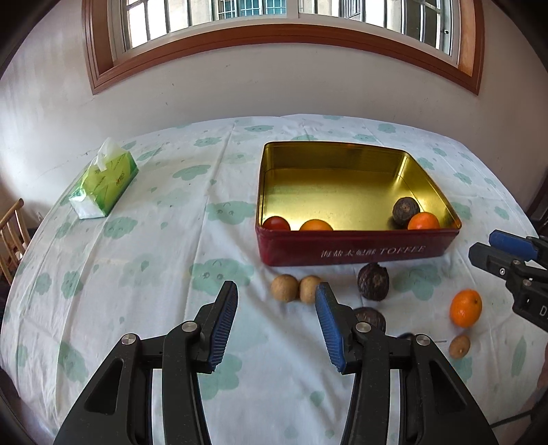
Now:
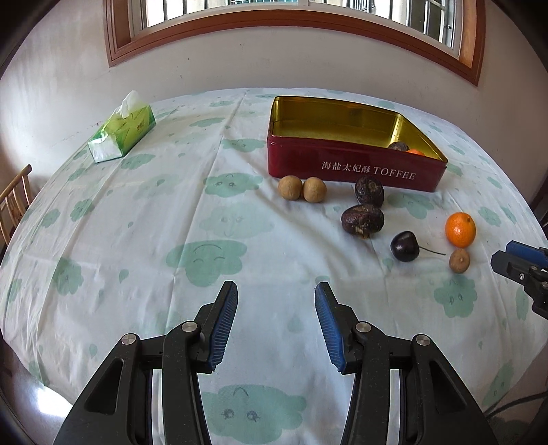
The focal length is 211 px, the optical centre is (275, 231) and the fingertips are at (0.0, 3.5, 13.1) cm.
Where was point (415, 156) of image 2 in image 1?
[425, 230]
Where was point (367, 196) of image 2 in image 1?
[370, 293]
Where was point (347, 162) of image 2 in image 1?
[349, 248]
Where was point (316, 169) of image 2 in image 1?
[314, 257]
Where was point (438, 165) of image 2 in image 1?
[450, 231]
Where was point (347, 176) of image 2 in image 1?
[349, 259]
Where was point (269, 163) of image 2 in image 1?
[261, 254]
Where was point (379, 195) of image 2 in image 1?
[384, 289]
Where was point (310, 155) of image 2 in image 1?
[307, 246]
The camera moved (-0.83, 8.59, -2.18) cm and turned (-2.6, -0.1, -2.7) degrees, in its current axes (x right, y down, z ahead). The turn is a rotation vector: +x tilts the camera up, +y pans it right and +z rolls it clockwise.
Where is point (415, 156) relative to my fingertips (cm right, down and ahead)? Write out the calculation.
Match in image 1: (425, 230)
Lens distortion: too large to triangulate
Estimated depth: about 19.1 cm
Right of the camera: about 16.0 cm
Down from the camera: about -8.6 cm
Offset = (right, down, depth) - fingertips = (16.0, -8.6, 19.1) - (0.0, 3.5, 13.1) = (16.0, -12.1, 6.0) cm
Would closing now pinch that exact spot? no
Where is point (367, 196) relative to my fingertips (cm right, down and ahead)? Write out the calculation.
Match in image 1: (370, 293)
Lens distortion: too large to triangulate
Estimated depth: about 19.4 cm
Right of the camera: about 9.1 cm
Down from the camera: about -3.5 cm
Offset = (right, down, depth) - fingertips = (9.1, -3.5, 19.4) - (0.0, 3.5, 13.1) = (9.1, -7.0, 6.3) cm
Would closing now pinch that exact spot? no
